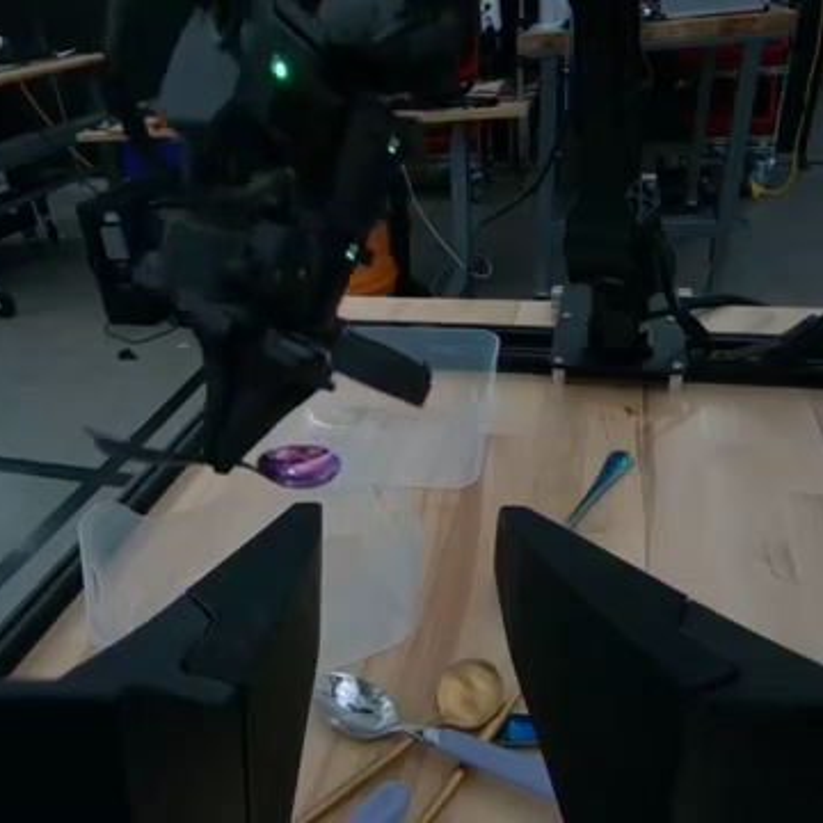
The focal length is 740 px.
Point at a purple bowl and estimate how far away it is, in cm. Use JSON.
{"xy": [300, 467], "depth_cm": 47.0}
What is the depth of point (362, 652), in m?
0.466
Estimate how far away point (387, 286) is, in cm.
299.2
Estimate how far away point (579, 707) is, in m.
0.078
